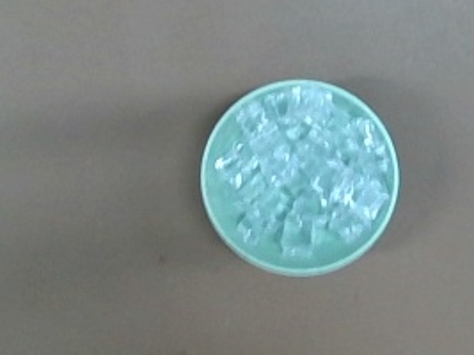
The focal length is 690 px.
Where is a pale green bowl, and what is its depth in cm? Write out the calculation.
Pixel: (331, 256)
Edge pixels: (201, 178), (398, 178)
Size in pixels = 398 - 201 = 197 px
Real size ≈ 13.5 cm
Distance = focal length * real size / size in pixels = 690 * 13.5 / 197 = 47.3 cm
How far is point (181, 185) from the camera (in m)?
0.52
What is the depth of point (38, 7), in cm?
49.6
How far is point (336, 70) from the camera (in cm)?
50.5
